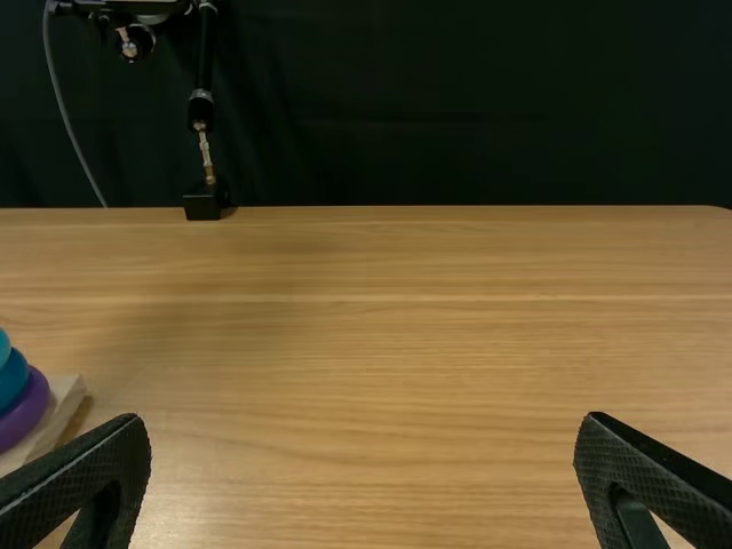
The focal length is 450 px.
**The point at (232, 375) to the point at (285, 333), how far?
(a) 1.2 inches
(b) 0.6 inches
(c) 2.4 inches**
(c)

**The point at (247, 511) to the point at (372, 152), how far?
(a) 11.9 inches
(b) 22.0 inches**
(b)

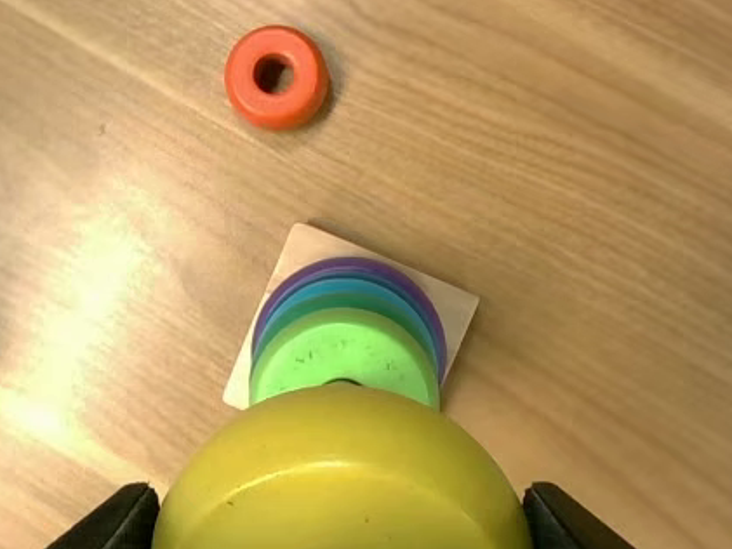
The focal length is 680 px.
**The point at (411, 59) to the point at (590, 384), how far?
(a) 6.5 inches
(b) 9.1 inches**
(a)

**The point at (73, 209) to the point at (513, 391), how far?
(a) 4.4 inches
(b) 2.3 inches
(c) 8.5 inches
(d) 1.2 inches**
(c)

